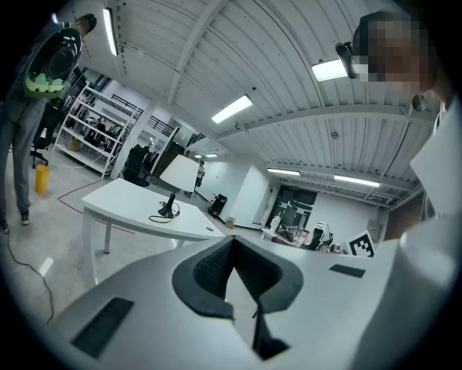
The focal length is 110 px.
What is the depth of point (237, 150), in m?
4.48
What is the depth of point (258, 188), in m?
4.37
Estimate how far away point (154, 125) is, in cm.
522.9
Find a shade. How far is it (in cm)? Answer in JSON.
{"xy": [180, 173], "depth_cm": 55.8}
